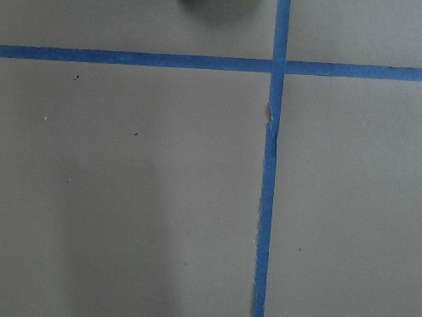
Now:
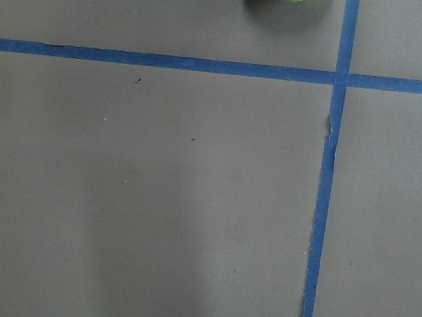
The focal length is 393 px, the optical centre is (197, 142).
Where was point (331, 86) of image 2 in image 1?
[269, 74]
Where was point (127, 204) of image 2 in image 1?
[73, 203]
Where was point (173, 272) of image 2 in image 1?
[125, 268]
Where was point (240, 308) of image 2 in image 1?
[193, 300]
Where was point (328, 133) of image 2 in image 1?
[269, 121]
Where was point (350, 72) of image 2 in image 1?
[287, 59]
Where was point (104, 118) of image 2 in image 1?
[44, 117]
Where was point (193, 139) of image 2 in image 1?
[136, 133]
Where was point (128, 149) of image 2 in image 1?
[70, 147]
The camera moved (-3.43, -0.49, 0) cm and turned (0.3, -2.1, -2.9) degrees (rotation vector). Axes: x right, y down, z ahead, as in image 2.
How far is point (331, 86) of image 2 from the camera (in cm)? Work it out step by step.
Match in image 1: (269, 74)
Lens distortion: small
With the camera's turn undone = (269, 74) rotated by (-0.3, 2.1, 2.9) degrees = (287, 80)
Shift in x = 287 − 331 = -44 px
Pixels from centre = 287 − 197 = 90 px
Depth = (focal length × move right − pixels from centre × move ahead) / shift = (393 × (-3.43) − 90 × 0) / (-44) = (-1347.99 − 0) / (-44) = -1347.99 / (-44) = 30.6 cm
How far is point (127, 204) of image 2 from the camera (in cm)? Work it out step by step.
Match in image 1: (73, 203)
Lens distortion: small
With the camera's turn undone = (73, 203) rotated by (-0.3, 2.1, 2.9) degrees = (86, 199)
Shift in x = 86 − 127 = -41 px
Pixels from centre = 86 − 197 = -111 px
Depth = (focal length × move right − pixels from centre × move ahead) / shift = (393 × (-3.43) − (-111) × 0) / (-41) = (-1347.99 − 0) / (-41) = -1347.99 / (-41) = 32.9 cm
